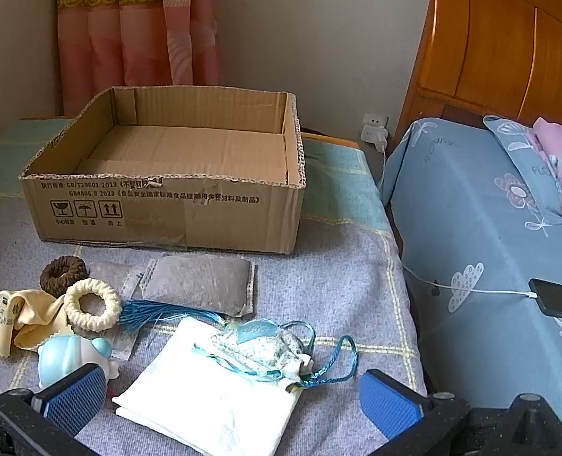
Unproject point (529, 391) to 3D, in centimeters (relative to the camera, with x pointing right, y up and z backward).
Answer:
(40.0, -23.7, -49.1)

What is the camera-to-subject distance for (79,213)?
32.4cm

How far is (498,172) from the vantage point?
896 millimetres

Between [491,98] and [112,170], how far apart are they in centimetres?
110.1

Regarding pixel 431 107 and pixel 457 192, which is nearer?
pixel 457 192

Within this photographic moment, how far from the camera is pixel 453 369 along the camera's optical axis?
71.0cm

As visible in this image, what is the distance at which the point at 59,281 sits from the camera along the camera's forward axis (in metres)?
0.282

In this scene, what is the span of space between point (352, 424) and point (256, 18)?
1.140 meters

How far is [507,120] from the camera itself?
102.2cm

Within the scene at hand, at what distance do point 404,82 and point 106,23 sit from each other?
3.060 ft

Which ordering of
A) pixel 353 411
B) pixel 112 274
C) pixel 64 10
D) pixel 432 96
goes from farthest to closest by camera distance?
1. pixel 432 96
2. pixel 64 10
3. pixel 112 274
4. pixel 353 411

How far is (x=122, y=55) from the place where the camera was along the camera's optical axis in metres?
0.743

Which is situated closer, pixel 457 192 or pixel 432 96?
pixel 457 192

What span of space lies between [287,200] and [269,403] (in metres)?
0.163

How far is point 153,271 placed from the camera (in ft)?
1.051

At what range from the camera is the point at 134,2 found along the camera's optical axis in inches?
26.67

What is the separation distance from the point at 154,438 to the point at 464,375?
25.45 inches

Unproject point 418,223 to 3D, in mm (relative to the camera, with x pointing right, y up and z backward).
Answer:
(362, 19, -991)

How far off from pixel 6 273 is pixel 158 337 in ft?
0.565

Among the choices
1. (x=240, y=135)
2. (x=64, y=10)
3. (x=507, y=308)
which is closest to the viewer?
(x=240, y=135)

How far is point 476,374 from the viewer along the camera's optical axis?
2.084 feet

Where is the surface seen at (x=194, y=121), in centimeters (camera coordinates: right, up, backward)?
(-11.8, 15.2, -53.2)

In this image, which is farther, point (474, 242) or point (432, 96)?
point (432, 96)
